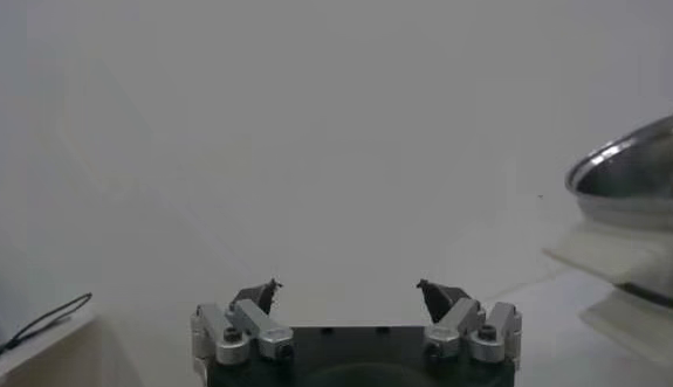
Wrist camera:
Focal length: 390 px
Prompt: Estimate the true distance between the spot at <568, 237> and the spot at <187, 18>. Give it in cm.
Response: 57.6 centimetres.

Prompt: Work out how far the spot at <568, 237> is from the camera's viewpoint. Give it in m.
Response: 0.283 metres.

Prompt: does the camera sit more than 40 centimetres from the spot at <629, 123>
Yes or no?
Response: Yes.

